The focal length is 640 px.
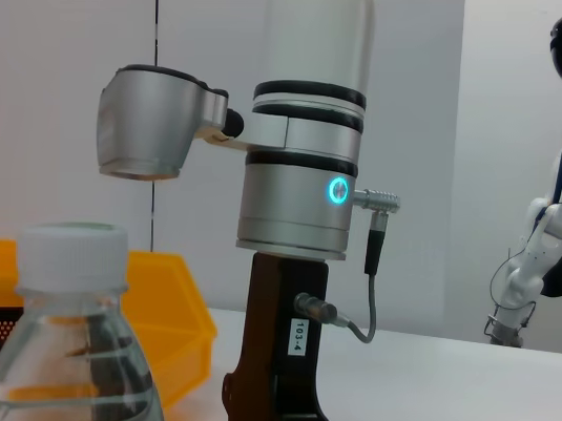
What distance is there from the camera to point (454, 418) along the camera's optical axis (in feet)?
1.698

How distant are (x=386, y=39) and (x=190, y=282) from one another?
43.1cm

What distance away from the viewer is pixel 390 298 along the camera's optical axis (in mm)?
804

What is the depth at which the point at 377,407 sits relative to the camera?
0.530 metres

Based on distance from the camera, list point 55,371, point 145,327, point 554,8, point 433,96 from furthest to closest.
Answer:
point 554,8
point 433,96
point 145,327
point 55,371

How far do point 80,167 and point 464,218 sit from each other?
1.766 meters

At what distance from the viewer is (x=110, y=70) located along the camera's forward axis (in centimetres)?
83.1

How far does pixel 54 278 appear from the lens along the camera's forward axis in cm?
17.9

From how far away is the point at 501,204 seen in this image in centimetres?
230.9

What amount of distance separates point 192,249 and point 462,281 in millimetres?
1690

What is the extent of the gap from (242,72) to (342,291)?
12.35 inches

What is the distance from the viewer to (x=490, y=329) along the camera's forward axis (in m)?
1.994

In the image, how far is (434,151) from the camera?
2.568 ft

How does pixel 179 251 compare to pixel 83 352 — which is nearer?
pixel 83 352

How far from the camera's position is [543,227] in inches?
68.65

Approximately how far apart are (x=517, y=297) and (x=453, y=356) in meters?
1.208

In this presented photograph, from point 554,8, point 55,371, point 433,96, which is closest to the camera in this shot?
point 55,371

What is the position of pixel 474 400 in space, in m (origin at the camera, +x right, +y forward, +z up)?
(0.166, 0.560, -0.164)

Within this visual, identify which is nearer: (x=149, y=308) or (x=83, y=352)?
(x=83, y=352)

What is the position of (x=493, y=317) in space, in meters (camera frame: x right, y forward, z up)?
(0.616, 1.898, -0.313)

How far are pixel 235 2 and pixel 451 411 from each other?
0.569 meters

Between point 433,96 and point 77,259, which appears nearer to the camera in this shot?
point 77,259

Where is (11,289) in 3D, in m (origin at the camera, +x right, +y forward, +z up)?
(-0.172, 0.403, -0.050)
